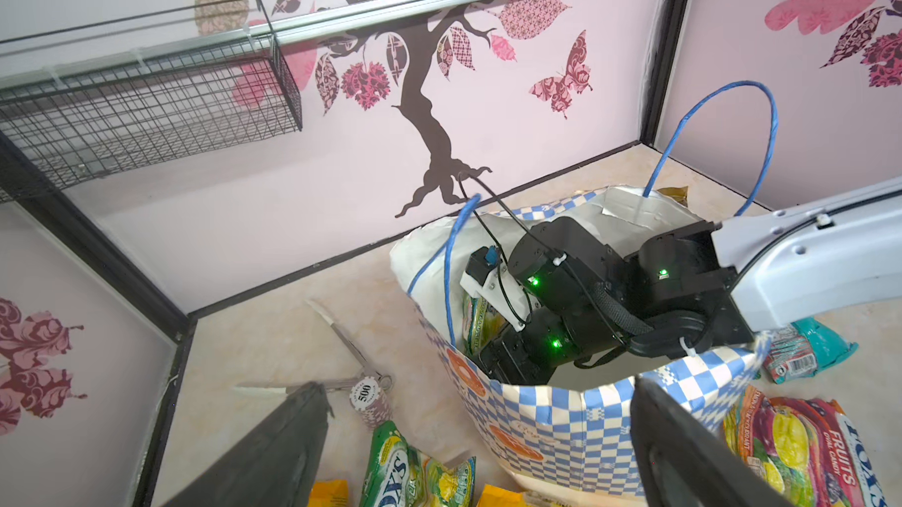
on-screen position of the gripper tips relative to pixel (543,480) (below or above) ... Above.
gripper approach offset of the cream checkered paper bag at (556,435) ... 3.1in.
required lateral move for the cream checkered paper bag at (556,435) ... Right.
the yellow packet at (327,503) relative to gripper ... 6.2in to the left, then 13.3in down, then 4.9in forward.
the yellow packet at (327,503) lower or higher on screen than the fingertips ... Lower.
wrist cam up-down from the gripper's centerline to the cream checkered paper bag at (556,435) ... 5.8in down.
